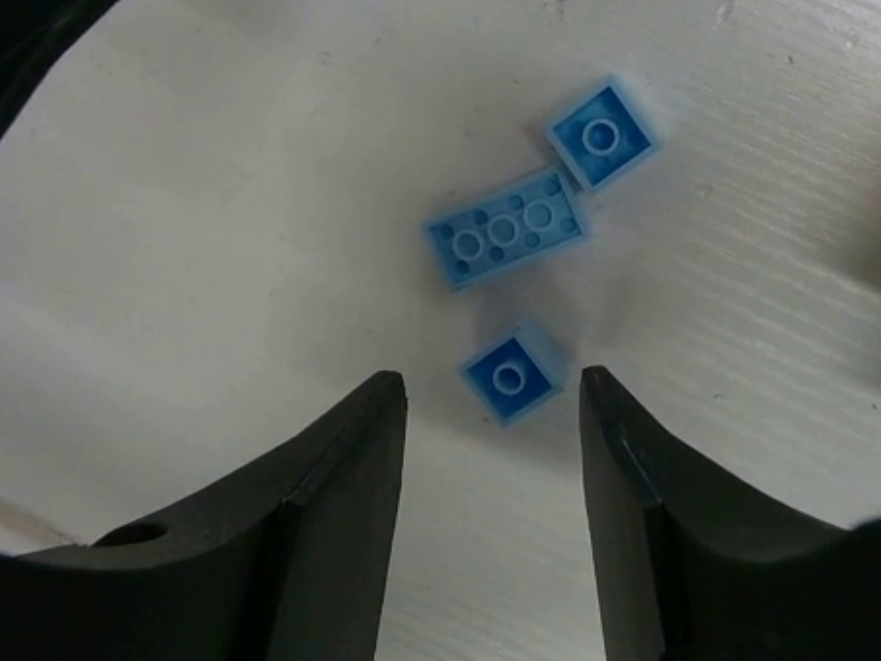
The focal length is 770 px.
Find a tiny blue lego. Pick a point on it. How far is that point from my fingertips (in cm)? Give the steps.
Where the fingertips would meet: at (491, 386), depth: about 14.9 cm
Tiny blue lego: at (517, 373), depth: about 15.6 cm
Forward = object depth - fingertip depth = 15.6 - 14.9 = 0.7 cm
Right of the fingertips: about 0.5 cm
Down from the fingertips: about -0.2 cm
Distance = sqrt(forward^2 + right^2 + down^2) = sqrt(0.7^2 + 0.5^2 + (-0.2)^2) = 0.9 cm
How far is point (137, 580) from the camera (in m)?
0.05
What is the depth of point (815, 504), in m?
0.16
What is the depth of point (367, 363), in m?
0.17
